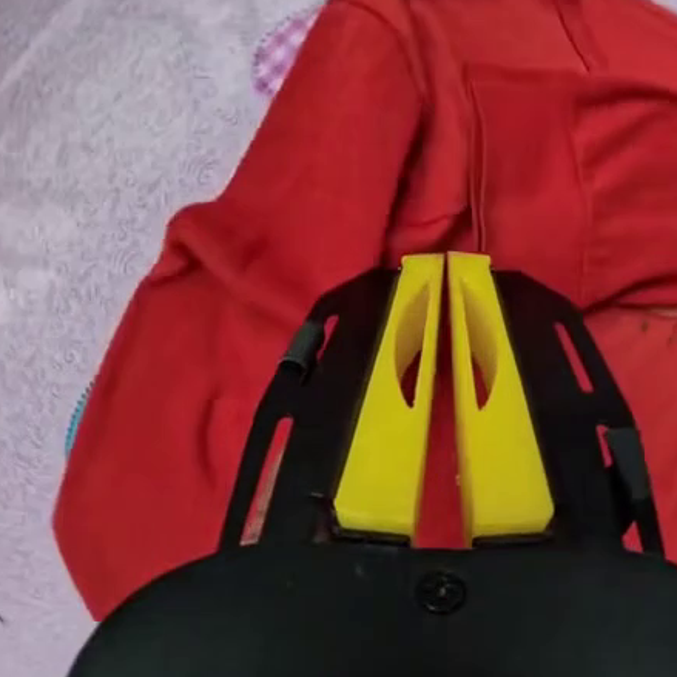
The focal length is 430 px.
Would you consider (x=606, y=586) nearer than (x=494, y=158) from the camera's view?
Yes

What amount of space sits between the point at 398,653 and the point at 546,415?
49 millimetres

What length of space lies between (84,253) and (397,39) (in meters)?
0.144

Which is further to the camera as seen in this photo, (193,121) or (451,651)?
(193,121)

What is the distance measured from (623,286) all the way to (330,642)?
0.180m

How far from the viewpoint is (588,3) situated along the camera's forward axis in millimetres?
146

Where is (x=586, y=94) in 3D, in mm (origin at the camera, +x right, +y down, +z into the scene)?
(108, -107, 150)

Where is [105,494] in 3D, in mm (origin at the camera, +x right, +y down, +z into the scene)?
(-101, 69, 172)

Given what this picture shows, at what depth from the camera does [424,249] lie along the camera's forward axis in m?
0.151

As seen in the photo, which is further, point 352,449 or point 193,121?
point 193,121

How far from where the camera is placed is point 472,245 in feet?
0.511

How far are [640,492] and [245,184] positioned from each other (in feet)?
0.496

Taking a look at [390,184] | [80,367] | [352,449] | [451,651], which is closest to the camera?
[451,651]

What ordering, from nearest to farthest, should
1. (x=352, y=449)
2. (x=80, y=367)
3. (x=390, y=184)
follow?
(x=352, y=449) < (x=390, y=184) < (x=80, y=367)

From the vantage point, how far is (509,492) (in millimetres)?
66

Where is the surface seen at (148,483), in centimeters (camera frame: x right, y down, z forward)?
(-8.0, 6.1, 17.3)

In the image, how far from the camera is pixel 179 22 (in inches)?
5.60

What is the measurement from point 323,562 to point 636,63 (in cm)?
24.6

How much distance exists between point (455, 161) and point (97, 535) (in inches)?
8.63

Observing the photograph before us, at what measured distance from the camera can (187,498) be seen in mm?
175

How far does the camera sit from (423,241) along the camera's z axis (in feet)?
0.487

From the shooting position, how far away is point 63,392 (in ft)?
0.547

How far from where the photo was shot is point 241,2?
5.60 inches
